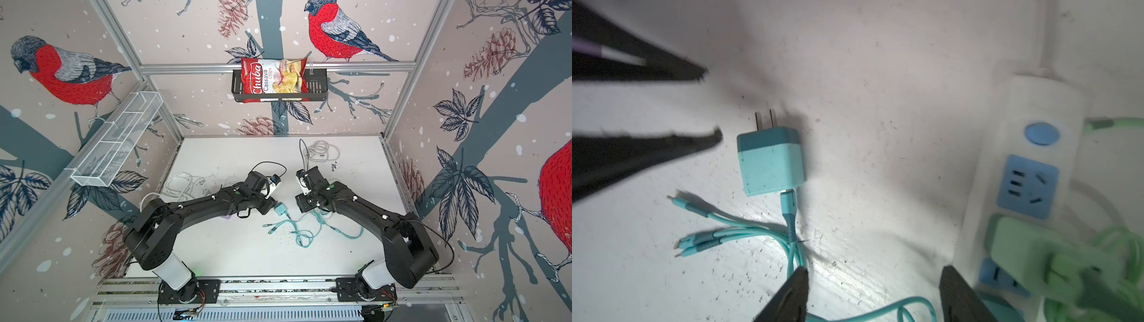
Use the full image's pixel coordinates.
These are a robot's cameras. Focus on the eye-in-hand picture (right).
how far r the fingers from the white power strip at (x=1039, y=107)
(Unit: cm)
14.6cm
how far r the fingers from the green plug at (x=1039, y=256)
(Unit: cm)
7.8cm
